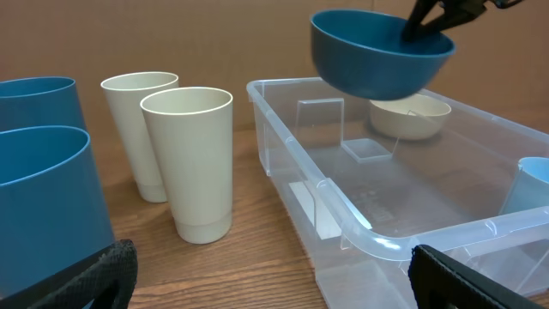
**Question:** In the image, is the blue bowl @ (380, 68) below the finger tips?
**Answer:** nope

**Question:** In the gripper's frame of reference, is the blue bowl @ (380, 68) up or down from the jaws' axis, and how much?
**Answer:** up 2.7 cm

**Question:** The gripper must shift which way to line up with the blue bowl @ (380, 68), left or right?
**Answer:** right

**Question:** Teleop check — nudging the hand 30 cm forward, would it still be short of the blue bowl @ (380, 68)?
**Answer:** nope

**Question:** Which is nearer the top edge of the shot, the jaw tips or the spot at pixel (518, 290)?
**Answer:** the jaw tips

